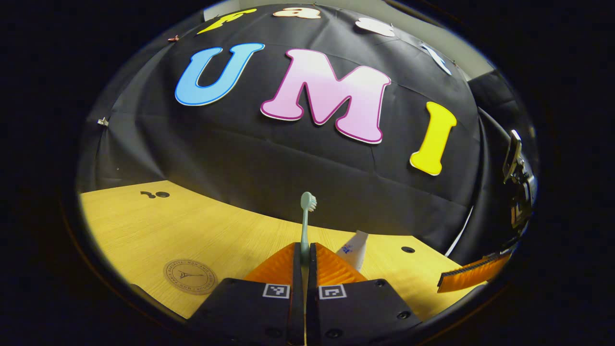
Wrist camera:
**Give me the depth of the point at [380, 231]. Reply in plain English.**
Somewhere near 19.3 inches.

**how far away is the point at [324, 69] from the camera in this shot
Reply in plain English.**
About 14.0 inches from the camera.

**The point at [372, 210] is how far from the camera? Reply in plain English.**
Maybe 18.0 inches.

**Is the point at [372, 240] less than 10 inches out from the lens?**
No

**Tell me the distance from the camera to the point at [256, 210]. Reply in plain English.**
It's roughly 18.3 inches from the lens.

**Find out if the point at [233, 188] is farther than 9 inches from the camera**
Yes

